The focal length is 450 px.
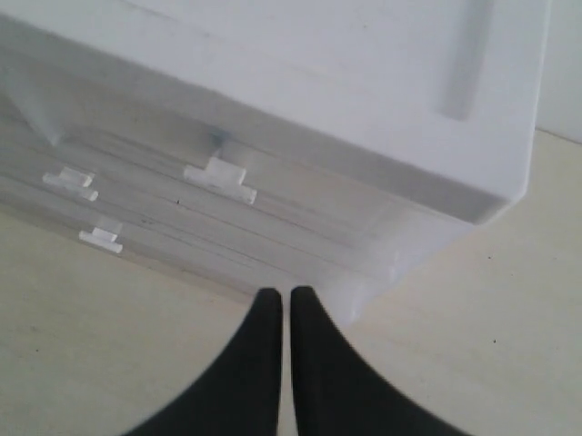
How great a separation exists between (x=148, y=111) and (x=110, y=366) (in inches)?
8.24

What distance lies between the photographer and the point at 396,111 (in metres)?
0.133

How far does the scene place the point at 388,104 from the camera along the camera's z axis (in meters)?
0.134

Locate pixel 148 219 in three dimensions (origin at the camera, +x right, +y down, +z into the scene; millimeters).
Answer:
(-81, 12, 260)

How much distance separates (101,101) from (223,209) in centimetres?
7.1

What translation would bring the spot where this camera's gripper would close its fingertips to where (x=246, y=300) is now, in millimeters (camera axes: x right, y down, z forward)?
(-32, 45, 221)

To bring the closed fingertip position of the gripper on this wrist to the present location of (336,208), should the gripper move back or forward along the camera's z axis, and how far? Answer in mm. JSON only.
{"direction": "forward", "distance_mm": 68}

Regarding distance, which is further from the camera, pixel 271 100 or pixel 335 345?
pixel 271 100

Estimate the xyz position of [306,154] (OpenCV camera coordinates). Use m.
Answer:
(0.005, -0.014, 0.138)

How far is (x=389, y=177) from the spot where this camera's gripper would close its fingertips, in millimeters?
51

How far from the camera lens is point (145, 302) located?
13.00 inches

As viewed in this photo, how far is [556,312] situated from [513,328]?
0.141ft

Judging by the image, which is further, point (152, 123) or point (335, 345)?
point (152, 123)

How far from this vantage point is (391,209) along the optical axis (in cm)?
16.8

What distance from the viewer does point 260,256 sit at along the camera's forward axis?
25.1 cm

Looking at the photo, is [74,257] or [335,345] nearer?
[335,345]

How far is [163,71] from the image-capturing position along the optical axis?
0.422 ft

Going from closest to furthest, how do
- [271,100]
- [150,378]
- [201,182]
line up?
1. [271,100]
2. [201,182]
3. [150,378]

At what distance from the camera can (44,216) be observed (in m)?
0.335

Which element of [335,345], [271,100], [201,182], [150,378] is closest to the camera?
[335,345]

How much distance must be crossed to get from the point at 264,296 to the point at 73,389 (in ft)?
0.844

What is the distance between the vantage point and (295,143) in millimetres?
135

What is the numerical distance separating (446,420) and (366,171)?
0.268 metres

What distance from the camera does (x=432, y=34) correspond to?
0.150 metres

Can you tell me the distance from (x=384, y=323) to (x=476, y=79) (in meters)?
0.244

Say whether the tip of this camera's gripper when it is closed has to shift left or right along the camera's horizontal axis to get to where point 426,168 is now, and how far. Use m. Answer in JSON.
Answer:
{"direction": "right", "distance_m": 0.039}

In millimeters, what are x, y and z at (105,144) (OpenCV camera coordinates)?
(-85, -25, 208)
